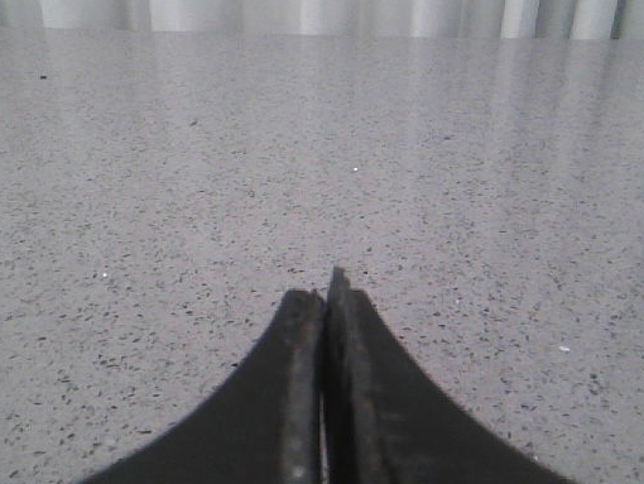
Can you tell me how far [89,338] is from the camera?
0.782 feet

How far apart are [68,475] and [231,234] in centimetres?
14.3

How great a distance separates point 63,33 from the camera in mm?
695

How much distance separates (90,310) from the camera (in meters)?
0.253

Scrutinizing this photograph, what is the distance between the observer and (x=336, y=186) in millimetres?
356

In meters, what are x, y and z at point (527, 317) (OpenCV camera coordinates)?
(0.083, 0.030, 0.253)

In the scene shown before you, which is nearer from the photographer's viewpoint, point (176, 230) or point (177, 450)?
point (177, 450)

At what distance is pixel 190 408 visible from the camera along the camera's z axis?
0.208 meters

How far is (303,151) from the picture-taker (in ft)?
1.320

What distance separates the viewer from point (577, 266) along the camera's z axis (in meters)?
0.287

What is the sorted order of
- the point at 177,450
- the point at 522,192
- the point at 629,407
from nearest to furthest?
the point at 177,450 < the point at 629,407 < the point at 522,192

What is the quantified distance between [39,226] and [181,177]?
8.3 cm

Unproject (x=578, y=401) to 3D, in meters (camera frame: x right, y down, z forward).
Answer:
(0.087, 0.053, 0.215)

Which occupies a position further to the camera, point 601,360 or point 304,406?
point 601,360

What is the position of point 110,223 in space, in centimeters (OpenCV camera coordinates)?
(-10.7, -1.0, 31.5)

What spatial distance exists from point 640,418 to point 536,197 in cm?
16.2

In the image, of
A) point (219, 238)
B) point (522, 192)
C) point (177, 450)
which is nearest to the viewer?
point (177, 450)

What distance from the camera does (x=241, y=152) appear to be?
39.8 centimetres

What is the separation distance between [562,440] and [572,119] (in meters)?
0.328

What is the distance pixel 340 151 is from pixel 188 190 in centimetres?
10.7

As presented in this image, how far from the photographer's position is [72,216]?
0.320 meters

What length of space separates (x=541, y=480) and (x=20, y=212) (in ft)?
1.036

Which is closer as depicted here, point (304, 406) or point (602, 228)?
point (304, 406)
